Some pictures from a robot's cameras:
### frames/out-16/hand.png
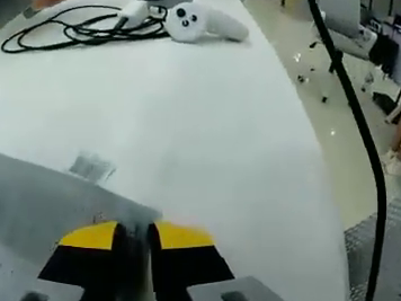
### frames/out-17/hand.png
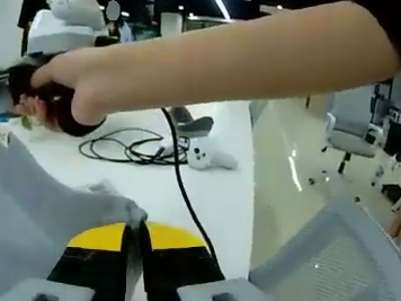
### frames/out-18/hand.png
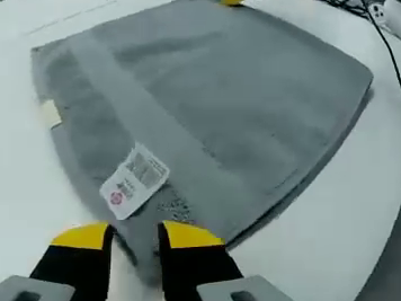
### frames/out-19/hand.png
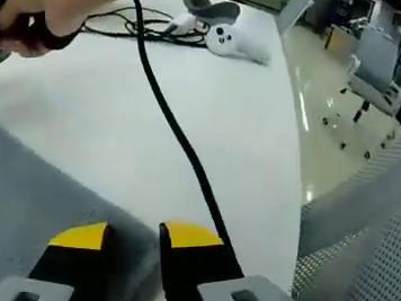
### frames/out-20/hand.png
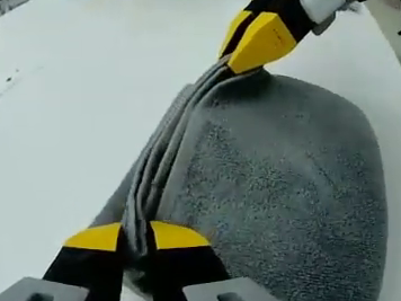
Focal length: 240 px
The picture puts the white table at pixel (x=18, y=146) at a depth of 19.5cm.
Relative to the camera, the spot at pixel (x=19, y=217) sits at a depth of 15.1cm.
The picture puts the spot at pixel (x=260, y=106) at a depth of 17.1cm.
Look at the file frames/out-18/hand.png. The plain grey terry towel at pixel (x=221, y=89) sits 23.9cm from the camera.
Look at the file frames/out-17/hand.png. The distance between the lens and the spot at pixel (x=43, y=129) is 66.1cm.
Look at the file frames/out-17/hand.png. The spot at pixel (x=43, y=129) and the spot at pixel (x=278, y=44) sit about 76.8cm from each other.
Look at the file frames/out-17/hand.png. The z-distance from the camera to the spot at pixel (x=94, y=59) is 15.9cm.
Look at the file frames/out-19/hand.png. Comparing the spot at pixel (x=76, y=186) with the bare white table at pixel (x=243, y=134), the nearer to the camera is the spot at pixel (x=76, y=186).
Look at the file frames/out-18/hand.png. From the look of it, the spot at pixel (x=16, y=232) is 13.1cm from the camera.
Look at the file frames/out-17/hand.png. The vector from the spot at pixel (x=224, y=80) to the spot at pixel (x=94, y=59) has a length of 10.0cm.
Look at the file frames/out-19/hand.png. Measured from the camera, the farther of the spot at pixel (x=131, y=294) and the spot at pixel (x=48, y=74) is the spot at pixel (x=48, y=74).
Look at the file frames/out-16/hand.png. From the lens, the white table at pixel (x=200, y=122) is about 20.5cm away.
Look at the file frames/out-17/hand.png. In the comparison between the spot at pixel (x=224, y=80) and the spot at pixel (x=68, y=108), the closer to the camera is the spot at pixel (x=224, y=80).
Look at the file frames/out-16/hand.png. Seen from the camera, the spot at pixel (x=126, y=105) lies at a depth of 20.8cm.
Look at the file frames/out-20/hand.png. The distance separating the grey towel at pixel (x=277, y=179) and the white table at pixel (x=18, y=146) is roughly 24.0cm.
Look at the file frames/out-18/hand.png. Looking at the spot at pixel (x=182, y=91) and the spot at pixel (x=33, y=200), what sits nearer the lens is the spot at pixel (x=33, y=200).
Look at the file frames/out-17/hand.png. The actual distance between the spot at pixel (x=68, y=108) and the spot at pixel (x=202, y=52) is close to 12.7cm.
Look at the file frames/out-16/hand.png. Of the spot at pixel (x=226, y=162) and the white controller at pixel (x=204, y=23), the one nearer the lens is the spot at pixel (x=226, y=162).
